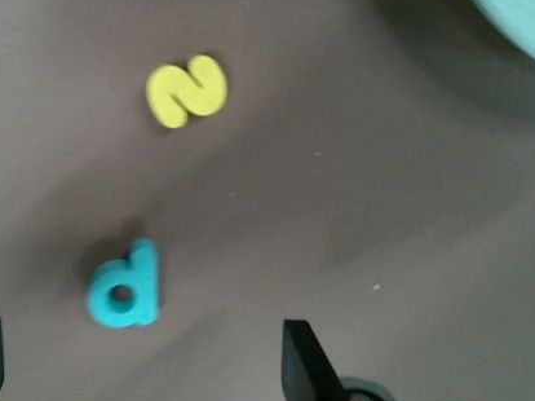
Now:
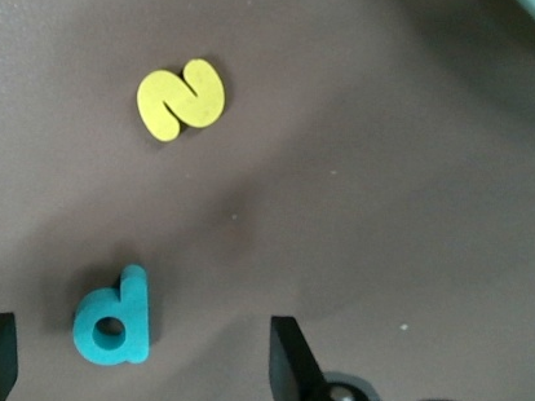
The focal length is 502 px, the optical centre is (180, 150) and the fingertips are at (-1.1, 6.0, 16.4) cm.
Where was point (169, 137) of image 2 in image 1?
[177, 125]
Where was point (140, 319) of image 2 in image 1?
[148, 287]
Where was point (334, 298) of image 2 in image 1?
[317, 264]
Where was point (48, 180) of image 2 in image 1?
[65, 163]
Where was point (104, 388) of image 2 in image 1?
[113, 350]
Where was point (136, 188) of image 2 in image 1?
[145, 169]
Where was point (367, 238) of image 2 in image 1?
[347, 212]
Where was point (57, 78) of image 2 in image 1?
[72, 71]
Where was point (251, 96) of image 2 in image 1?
[248, 87]
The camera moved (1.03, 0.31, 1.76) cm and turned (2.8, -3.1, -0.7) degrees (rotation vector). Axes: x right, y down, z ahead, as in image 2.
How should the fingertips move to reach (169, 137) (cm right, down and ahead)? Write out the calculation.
Match in image 1: (177, 125)
Lens distortion: small
Without the rotation = (177, 125) rotated by (-2.8, 3.1, 0.7) degrees = (204, 150)
Disparity in x = 204 − 169 = 35 px
Pixels from centre = 204 − 180 = 24 px
Depth = (focal length × move right − pixels from centre × move ahead) ÷ disparity = (502 × 1.03 − 24 × 1.76) ÷ 35 = (517.06 − 42.24) ÷ 35 = 474.82 ÷ 35 = 13.6 cm
Right of the camera = (x − centre x) × depth ÷ focal length = (169 − 180) × 13.6 ÷ 502 = -0.3 cm
Down from the camera = (y − centre y) × depth ÷ focal length = (137 − 150) × 13.6 ÷ 502 = -0.4 cm
From the fingertips = (right, down, depth) − fingertips = (-0.3, -0.4, 13.6) − (-1.1, 6.0, 16.4) = (0.8, -6.4, -2.8) cm
Is that point where the fingertips would close? no
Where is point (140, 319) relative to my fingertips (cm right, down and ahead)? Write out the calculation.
Match in image 1: (148, 287)
Lens distortion: small
Without the rotation = (148, 287) rotated by (-2.8, 3.1, 0.7) degrees = (173, 313)
Disparity in x = 173 − 140 = 33 px
Pixels from centre = 173 − 180 = -7 px
Depth = (focal length × move right − pixels from centre × move ahead) ÷ disparity = (502 × 1.03 − (-7) × 1.76) ÷ 33 = (517.06 − (-12.32)) ÷ 33 = 529.38 ÷ 33 = 16.0 cm
Right of the camera = (x − centre x) × depth ÷ focal length = (140 − 180) × 16.0 ÷ 502 = -1.3 cm
Down from the camera = (y − centre y) × depth ÷ focal length = (319 − 150) × 16.0 ÷ 502 = 5.4 cm
From the fingertips = (right, down, depth) − fingertips = (-1.3, 5.4, 16.0) − (-1.1, 6.0, 16.4) = (-0.2, -0.6, -0.4) cm
Is that point where the fingertips would close? yes
